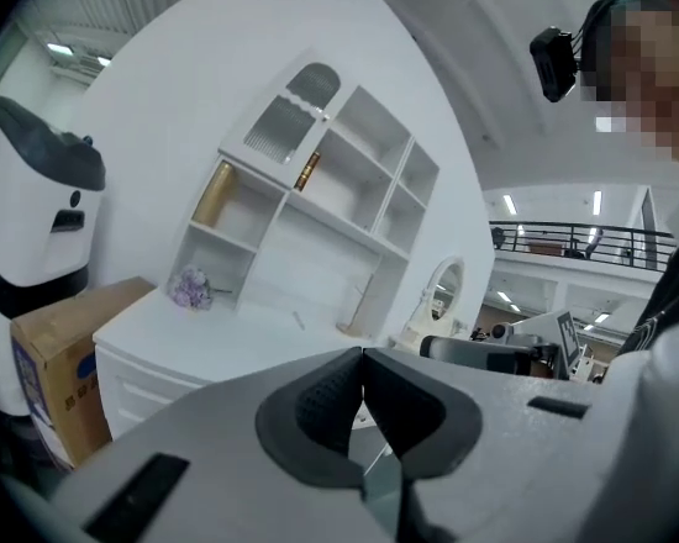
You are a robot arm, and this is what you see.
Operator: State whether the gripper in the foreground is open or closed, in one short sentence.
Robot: The gripper is closed, with its fingertips touching.
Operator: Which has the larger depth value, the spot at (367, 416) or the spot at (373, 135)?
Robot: the spot at (373, 135)
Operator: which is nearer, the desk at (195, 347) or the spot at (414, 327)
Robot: the desk at (195, 347)
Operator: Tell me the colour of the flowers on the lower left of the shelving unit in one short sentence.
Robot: The flowers are pale purple.
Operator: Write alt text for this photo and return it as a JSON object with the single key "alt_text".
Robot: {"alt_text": "Wide-angle view past a black gripper towards a white desk with shelves and a glass-doored cabinet, with a cardboard box on the left and a railed upper level on the right."}
